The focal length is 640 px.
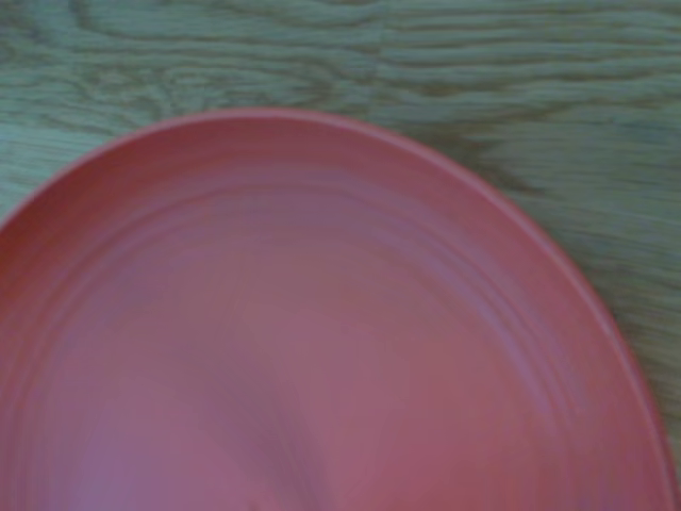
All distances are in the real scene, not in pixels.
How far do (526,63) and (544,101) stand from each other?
0.047 feet

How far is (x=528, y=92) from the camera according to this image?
0.683 feet

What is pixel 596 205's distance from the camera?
200 millimetres

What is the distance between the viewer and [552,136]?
0.205 metres

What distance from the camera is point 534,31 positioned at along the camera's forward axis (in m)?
0.209

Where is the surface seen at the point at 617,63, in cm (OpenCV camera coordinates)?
(8.4, -6.1, 20.1)

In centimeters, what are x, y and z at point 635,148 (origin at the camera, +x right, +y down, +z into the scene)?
(8.8, -3.4, 19.8)

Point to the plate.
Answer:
[320, 341]

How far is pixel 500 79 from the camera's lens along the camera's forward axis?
21.1cm

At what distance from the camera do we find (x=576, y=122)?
0.203 meters

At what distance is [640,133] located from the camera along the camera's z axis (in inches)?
7.79

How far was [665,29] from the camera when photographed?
19.8 centimetres
